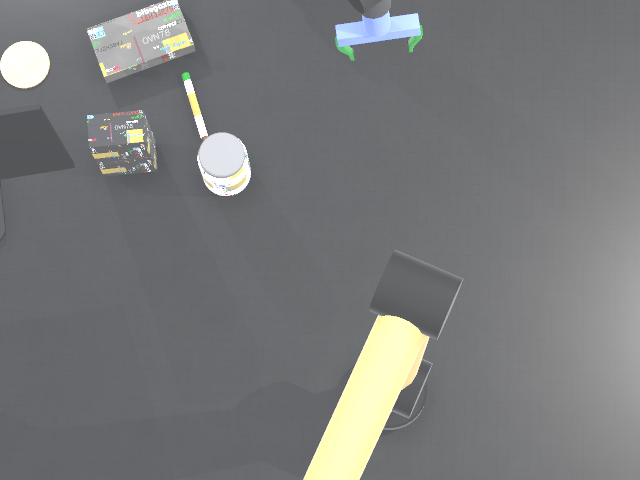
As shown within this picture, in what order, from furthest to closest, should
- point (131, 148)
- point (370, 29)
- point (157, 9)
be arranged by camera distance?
point (157, 9) → point (131, 148) → point (370, 29)

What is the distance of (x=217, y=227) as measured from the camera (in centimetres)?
292.1

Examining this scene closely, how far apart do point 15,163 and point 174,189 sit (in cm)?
31.1

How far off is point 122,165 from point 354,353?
20.70 inches

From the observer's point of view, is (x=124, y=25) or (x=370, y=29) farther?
(x=124, y=25)

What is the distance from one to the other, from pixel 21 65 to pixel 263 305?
63.3 cm

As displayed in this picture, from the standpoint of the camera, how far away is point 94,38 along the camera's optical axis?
297.3 cm

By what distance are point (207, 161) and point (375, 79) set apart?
0.369 m

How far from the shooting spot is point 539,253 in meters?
2.897

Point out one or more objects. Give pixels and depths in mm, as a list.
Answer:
- coaster (25, 64): 2998 mm
- jar (224, 164): 2822 mm

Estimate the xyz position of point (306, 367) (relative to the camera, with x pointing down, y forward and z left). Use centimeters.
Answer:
(22.2, 285.7, 2.4)

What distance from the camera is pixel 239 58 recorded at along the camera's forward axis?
117.97 inches

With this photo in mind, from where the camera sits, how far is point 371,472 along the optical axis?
2.811m

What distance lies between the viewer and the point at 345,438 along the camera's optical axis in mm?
2391

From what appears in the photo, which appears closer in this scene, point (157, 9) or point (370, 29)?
point (370, 29)

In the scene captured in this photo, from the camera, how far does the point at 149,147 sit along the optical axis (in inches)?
111.70

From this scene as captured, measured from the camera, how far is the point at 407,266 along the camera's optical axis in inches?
92.46

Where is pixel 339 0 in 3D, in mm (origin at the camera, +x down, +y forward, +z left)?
(-441, 3019, -36)
